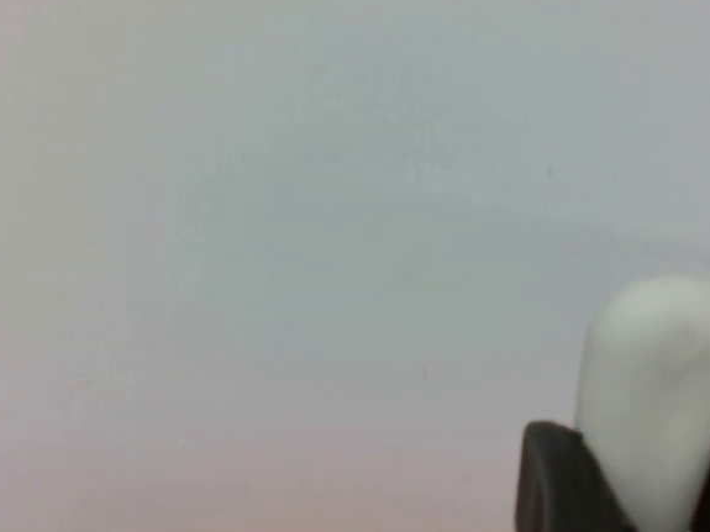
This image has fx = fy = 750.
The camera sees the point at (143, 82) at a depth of 328 millimetres.
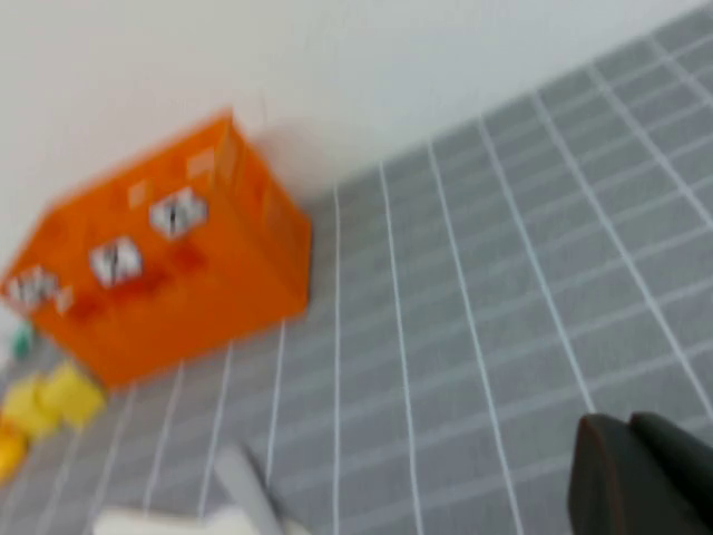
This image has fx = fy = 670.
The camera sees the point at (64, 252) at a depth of 596 millimetres.
